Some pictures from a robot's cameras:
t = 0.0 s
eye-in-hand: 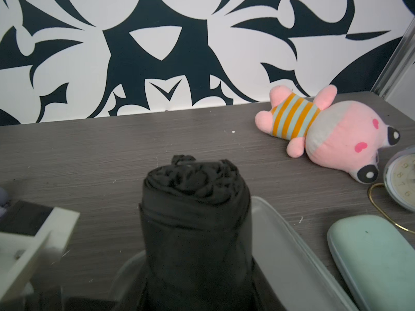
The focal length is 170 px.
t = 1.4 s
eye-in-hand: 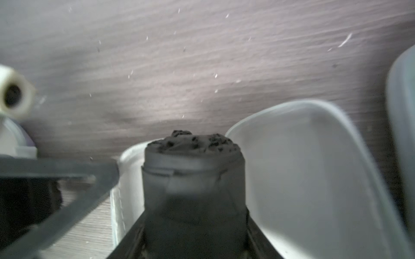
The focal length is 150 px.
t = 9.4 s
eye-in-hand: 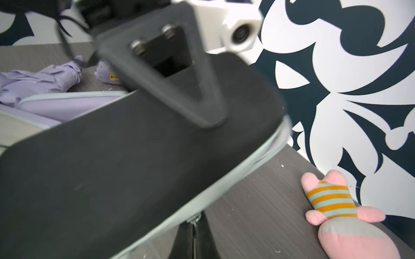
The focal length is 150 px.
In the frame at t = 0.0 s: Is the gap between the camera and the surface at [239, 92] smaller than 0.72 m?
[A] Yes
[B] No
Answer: [A]
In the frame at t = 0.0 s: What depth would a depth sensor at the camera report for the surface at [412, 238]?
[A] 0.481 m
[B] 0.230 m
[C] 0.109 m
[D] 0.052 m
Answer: [B]
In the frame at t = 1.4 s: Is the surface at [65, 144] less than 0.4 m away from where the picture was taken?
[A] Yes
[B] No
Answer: [A]
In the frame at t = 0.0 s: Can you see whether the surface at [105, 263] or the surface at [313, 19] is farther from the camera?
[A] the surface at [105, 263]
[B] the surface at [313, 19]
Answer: [B]
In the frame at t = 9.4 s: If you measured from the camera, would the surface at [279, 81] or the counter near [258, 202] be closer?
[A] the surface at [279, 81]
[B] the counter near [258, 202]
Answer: [B]
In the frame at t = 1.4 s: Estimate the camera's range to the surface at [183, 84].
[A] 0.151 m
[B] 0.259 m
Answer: [A]
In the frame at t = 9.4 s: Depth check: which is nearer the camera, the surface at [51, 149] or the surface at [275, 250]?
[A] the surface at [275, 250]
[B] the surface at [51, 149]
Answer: [B]
